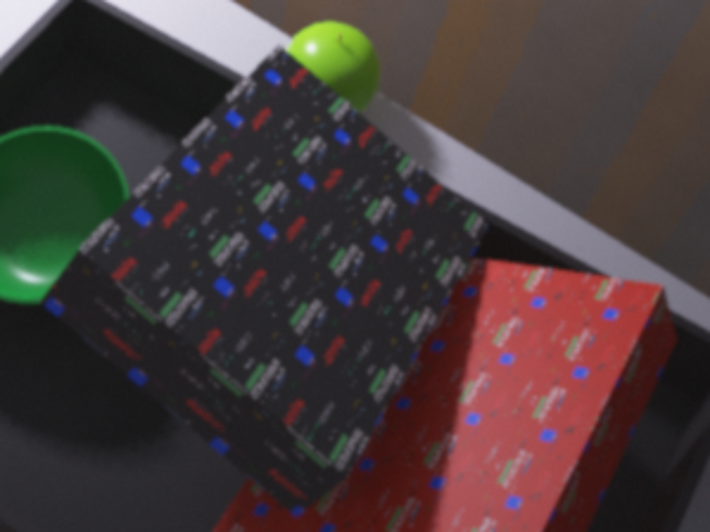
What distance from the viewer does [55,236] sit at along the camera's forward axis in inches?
38.90

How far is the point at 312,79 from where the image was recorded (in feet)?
3.21

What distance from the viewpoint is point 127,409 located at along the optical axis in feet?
3.16

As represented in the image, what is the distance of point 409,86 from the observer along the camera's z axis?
1.42 metres

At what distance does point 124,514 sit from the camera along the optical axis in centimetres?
92.0

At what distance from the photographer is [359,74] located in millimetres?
1087

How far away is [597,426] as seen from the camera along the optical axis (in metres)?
0.85

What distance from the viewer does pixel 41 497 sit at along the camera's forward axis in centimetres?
91.5

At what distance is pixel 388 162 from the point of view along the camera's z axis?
975 mm
